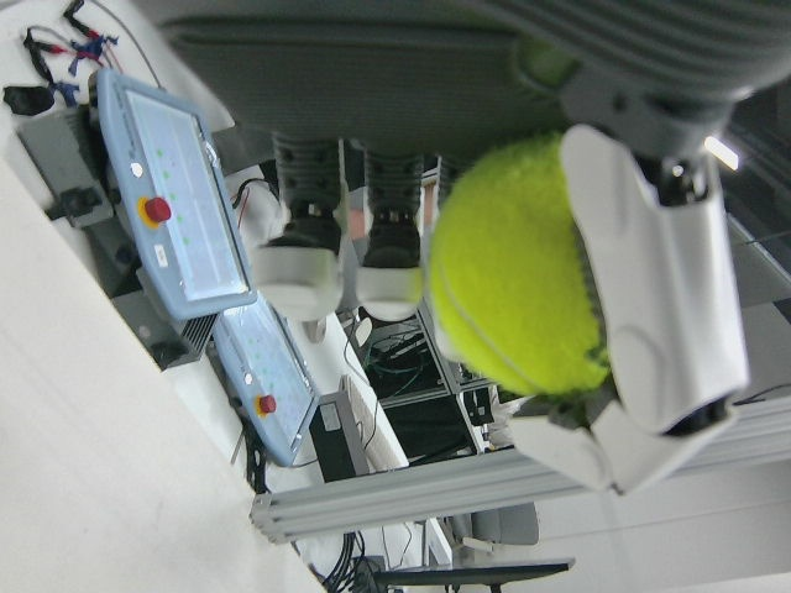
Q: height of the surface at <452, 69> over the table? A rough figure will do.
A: roughly 0.40 metres
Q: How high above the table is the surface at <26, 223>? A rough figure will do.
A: roughly 0.00 metres
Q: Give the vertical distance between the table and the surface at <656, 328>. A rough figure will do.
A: roughly 0.42 metres
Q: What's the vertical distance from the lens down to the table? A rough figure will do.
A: roughly 0.40 metres
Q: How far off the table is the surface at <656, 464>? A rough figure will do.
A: roughly 0.41 metres
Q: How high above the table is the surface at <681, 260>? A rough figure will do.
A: roughly 0.42 metres
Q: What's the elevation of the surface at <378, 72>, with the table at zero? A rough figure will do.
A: roughly 0.38 metres
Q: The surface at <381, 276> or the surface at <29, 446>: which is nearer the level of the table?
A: the surface at <29, 446>
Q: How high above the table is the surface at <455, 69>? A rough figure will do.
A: roughly 0.40 metres
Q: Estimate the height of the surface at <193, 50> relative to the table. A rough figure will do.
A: roughly 0.36 metres
